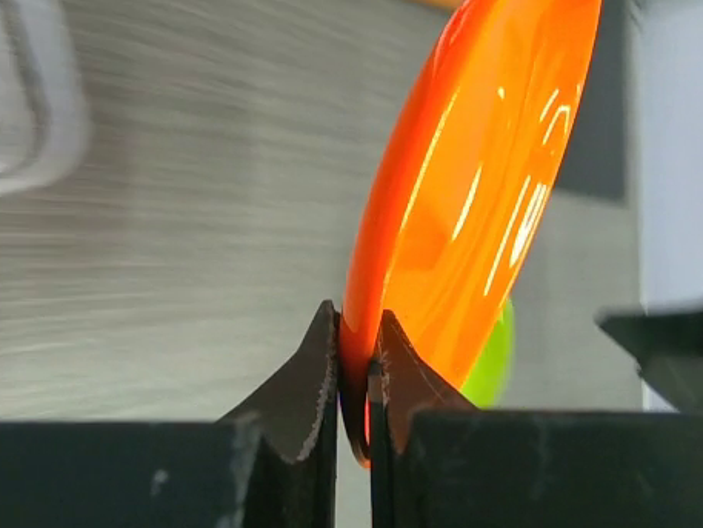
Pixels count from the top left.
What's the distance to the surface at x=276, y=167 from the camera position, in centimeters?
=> 37.2 centimeters
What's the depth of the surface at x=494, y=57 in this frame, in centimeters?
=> 16.0 centimeters
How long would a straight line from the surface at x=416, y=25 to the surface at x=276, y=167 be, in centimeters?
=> 18.4 centimeters
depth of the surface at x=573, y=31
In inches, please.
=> 6.9 inches
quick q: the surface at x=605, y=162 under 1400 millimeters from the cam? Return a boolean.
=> true
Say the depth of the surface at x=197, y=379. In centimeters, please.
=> 33.4 centimeters
